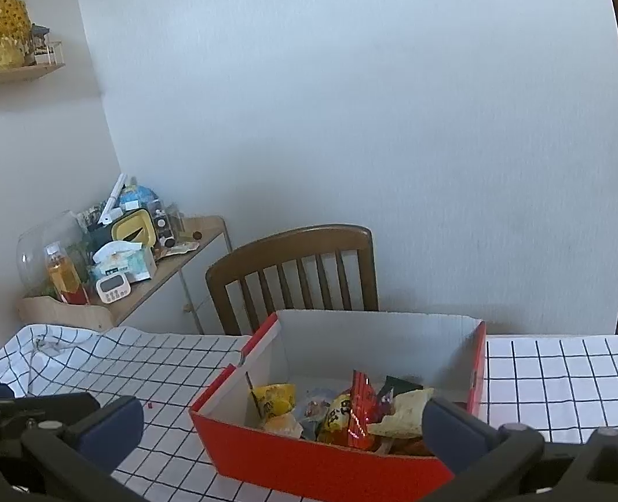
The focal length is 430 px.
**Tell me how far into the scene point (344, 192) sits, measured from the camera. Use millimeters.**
Around 1234 millimeters.

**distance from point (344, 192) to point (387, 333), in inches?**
Around 30.2 inches.

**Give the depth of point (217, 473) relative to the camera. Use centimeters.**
Around 44.6 centimeters.

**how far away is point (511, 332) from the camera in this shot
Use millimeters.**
Around 1265 millimeters.

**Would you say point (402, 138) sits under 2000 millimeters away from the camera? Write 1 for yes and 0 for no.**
1

